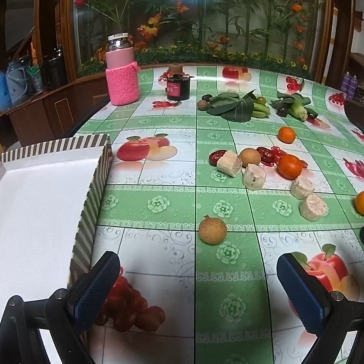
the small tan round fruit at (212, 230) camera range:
0.16 m.
